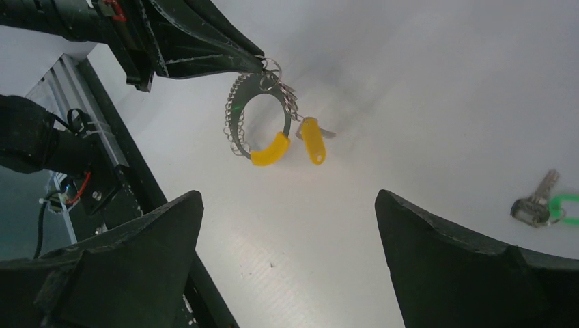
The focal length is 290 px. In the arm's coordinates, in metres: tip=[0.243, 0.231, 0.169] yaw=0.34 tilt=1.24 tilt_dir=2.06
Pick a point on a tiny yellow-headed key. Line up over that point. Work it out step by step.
Tiny yellow-headed key: pixel (310, 129)
Going straight down, the gripper lands at: (356, 228)
Error right in the image ≈ -0.030 m
Error up in the image ≈ 0.097 m
Image right, in the arm's axes = (cos(yaw), sin(yaw)) = (cos(0.34), sin(0.34)) = (0.943, 0.333)
Image up, in the arm's axes = (-sin(yaw), cos(yaw)) = (-0.333, 0.943)
Move = error right · image right + error up · image up = -0.030 · (0.943, 0.333) + 0.097 · (-0.333, 0.943) = (-0.061, 0.081) m
New position = tip + move = (0.243, 0.231) + (-0.061, 0.081) = (0.182, 0.312) m
Distance to move = √((-0.061)² + 0.081²) = 0.101 m
Lined up before moving (within 0.02 m)? 0.101 ≥ 0.02, so no
